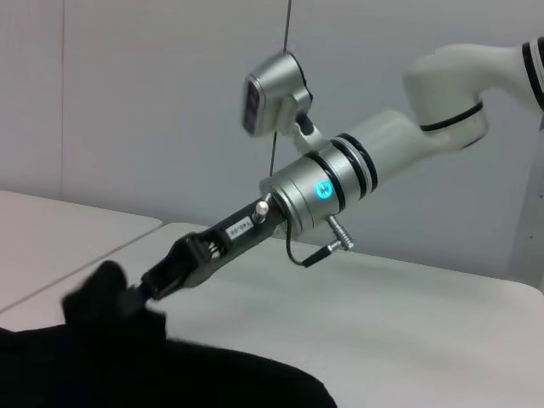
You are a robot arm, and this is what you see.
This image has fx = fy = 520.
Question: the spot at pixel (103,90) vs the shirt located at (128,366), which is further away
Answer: the spot at pixel (103,90)

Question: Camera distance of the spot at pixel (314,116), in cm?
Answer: 81.6 centimetres

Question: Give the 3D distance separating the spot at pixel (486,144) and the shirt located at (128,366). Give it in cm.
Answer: 61.3 centimetres

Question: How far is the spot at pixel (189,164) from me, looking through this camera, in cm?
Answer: 87.1 centimetres

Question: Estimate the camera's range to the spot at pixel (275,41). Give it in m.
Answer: 0.803 metres

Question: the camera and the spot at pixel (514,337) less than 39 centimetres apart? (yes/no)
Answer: no

